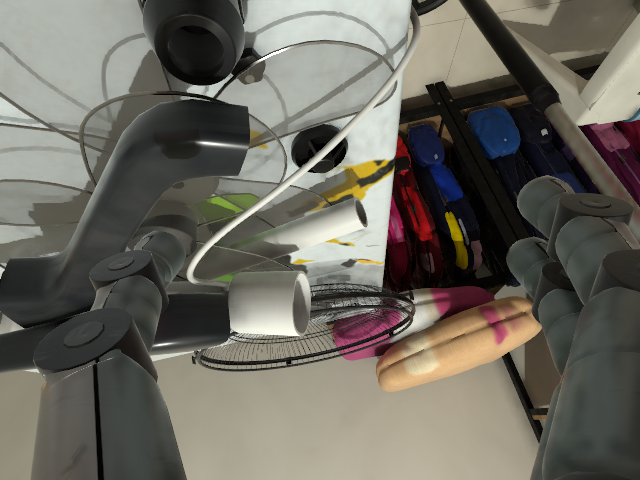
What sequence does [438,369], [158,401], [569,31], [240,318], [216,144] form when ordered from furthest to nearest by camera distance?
[569,31] > [438,369] > [240,318] > [216,144] > [158,401]

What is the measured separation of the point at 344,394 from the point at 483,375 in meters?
0.478

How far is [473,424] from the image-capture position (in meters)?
1.115

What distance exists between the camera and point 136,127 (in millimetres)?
169

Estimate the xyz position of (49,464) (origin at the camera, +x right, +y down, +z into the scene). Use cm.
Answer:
(-4.2, 3.5, 5.3)

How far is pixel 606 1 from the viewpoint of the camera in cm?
105.8

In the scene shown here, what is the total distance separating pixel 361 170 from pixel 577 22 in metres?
1.245

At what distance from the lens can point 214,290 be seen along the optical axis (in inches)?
13.61

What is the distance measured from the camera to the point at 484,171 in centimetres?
101.1

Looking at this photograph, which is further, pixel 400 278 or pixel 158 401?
pixel 400 278

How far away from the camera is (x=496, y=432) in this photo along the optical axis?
1.097 m

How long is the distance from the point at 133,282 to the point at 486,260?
1.322 meters

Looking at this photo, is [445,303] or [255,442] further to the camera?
[255,442]

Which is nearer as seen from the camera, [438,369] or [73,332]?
[73,332]

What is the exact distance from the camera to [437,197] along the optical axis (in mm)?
1042

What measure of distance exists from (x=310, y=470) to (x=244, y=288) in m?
1.049

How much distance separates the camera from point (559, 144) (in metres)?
1.130

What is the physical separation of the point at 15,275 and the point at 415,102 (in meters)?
1.269

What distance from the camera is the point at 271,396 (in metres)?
1.229

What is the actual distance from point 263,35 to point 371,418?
1.207 m

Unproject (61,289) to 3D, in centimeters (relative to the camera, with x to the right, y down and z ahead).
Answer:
(-19.0, 3.6, 25.4)

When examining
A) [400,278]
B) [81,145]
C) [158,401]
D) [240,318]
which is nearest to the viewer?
[158,401]

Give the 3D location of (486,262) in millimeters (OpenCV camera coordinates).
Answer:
(606, 82, 1258)
